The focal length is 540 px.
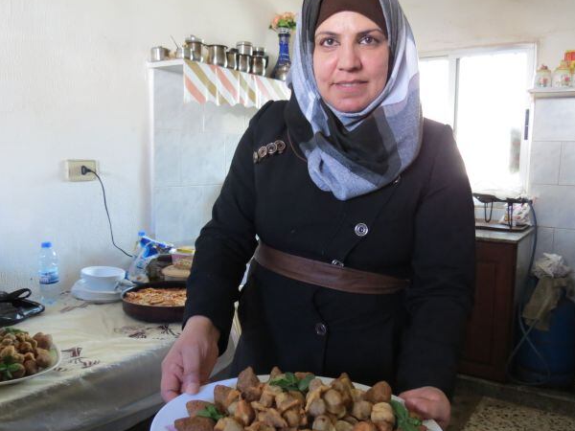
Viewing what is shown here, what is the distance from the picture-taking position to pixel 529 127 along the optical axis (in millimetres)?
3328

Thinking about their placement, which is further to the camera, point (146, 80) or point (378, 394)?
point (146, 80)

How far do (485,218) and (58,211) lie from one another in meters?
2.50

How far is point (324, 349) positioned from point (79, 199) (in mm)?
1748

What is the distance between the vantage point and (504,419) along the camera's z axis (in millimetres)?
2767

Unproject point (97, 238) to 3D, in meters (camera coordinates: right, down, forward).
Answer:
(-0.88, 0.10, 2.51)

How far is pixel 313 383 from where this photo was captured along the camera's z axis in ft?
2.53

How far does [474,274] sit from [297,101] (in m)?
0.48

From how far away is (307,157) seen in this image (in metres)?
1.04

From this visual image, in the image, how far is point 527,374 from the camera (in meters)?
3.04

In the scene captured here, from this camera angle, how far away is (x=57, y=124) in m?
2.27

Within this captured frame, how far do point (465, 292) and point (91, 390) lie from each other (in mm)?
1094

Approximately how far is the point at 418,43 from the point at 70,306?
9.13ft

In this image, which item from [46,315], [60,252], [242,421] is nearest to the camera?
[242,421]

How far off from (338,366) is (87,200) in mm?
1786

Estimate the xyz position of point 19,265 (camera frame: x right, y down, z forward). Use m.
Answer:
(-1.08, 0.20, 2.20)

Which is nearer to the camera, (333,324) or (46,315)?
(333,324)

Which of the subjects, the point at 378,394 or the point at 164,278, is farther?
the point at 164,278

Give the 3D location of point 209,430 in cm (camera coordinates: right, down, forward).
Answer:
(-10, 28, 69)

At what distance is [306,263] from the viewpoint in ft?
3.27

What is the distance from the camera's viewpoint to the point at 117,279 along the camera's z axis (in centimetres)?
217

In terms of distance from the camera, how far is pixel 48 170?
2.26m

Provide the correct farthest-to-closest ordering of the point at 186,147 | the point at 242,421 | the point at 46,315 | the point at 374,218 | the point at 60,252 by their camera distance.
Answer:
the point at 186,147 → the point at 60,252 → the point at 46,315 → the point at 374,218 → the point at 242,421
